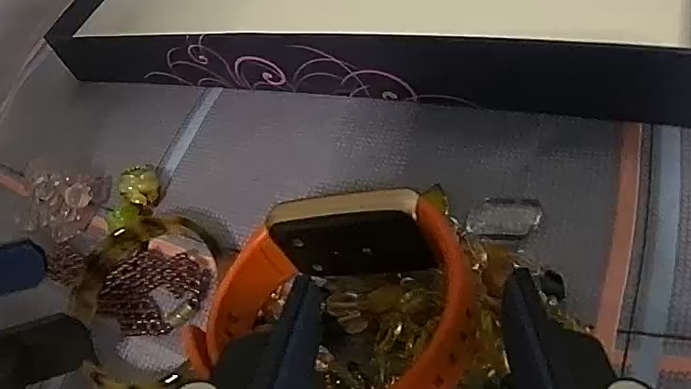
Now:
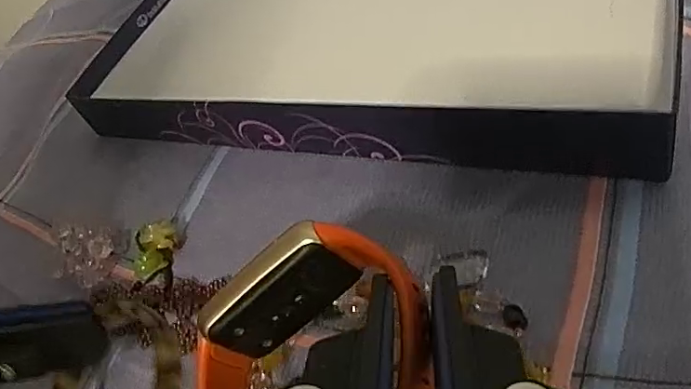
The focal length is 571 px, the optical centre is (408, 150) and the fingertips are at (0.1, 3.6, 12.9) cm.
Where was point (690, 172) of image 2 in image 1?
out of view
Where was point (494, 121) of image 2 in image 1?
[524, 56]
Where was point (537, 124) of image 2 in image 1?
[576, 59]
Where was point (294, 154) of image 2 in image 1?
[295, 95]
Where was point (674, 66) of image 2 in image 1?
out of view
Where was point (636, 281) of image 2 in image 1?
[680, 234]
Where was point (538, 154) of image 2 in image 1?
[570, 95]
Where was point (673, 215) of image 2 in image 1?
out of view
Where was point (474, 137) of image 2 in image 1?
[501, 74]
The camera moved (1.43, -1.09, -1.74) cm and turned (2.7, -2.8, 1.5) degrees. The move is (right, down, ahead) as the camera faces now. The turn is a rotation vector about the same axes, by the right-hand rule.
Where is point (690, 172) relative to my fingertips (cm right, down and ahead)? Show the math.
In image 1: out of view, so can't triangulate
Depth by eye ~ 16.6 cm
Right of the camera ~ 9.0 cm
Down from the camera ~ 0.7 cm
From the fingertips = (right, down, depth) - fingertips = (9.0, 0.7, 16.6) - (0.1, 3.6, 12.9) = (8.9, -2.9, 3.7) cm
Is that point where the fingertips would close? no
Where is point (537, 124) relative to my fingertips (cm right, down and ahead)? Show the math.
In image 1: (576, 59)
Lens distortion: small
Corrected for the turn = (576, 59) rotated by (-2.7, 2.8, -1.5) degrees = (603, 80)
Disparity in x = 603 - 537 = 66 px
Pixels from centre = 603 - 408 = 195 px
Depth = (focal length * move right - pixels from centre * move ahead) / disparity = (571 * 1.43 - 195 * (-1.74)) / 66 = (816.53 - (-339.3)) / 66 = 1155.83 / 66 = 17.5 cm
Right of the camera = (x - centre x) * depth / focal length = (537 - 408) * 17.5 / 571 = 4.0 cm
Down from the camera = (y - centre y) * depth / focal length = (124 - 150) * 17.5 / 571 = -0.8 cm
From the fingertips = (right, down, depth) - fingertips = (4.0, -0.8, 17.5) - (0.1, 3.6, 12.9) = (3.9, -4.4, 4.6) cm
Is that point where the fingertips would close? no
